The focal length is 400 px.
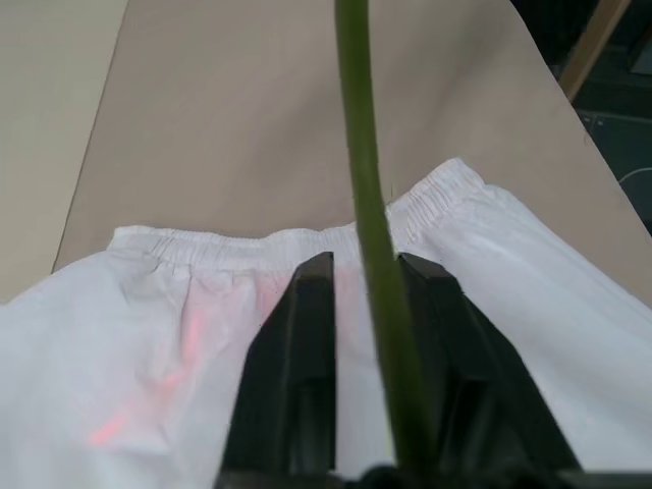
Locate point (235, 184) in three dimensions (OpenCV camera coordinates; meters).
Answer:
(-0.066, -0.046, 0.307)

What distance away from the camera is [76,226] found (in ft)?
0.992

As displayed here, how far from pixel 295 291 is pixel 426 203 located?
0.199 m

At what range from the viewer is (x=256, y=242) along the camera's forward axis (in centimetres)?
25.9

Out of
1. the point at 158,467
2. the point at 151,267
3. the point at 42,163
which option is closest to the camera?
the point at 158,467

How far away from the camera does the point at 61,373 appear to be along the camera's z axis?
9.03 inches

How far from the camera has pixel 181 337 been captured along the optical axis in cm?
23.6

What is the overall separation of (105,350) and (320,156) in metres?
0.198

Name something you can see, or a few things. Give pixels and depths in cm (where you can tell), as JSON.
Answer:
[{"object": "waistband", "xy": [255, 245], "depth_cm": 25.8}, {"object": "wire", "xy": [368, 183]}]

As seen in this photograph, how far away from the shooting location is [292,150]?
12.55 inches

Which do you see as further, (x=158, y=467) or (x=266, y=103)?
(x=266, y=103)

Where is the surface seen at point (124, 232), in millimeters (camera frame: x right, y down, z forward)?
(-129, -8, 263)

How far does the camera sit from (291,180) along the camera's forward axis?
30.3 cm

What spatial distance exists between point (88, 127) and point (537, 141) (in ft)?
1.237

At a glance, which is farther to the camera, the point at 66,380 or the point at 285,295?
the point at 66,380

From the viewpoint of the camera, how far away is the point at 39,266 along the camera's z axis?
287mm

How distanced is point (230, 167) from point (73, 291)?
0.460ft

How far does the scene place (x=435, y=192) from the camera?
0.259m
